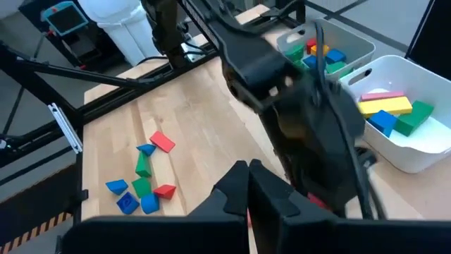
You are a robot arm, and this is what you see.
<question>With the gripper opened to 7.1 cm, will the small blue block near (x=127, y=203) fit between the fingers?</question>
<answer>Yep.</answer>
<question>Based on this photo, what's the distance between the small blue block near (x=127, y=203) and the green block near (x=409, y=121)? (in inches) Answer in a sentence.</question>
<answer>Between the small blue block near (x=127, y=203) and the green block near (x=409, y=121), the distance is 21.9 in.</answer>
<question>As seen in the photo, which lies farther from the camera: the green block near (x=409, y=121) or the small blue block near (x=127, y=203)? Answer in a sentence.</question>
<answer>Checking the green block near (x=409, y=121) against the small blue block near (x=127, y=203), the farther from the camera turns out to be the small blue block.</answer>
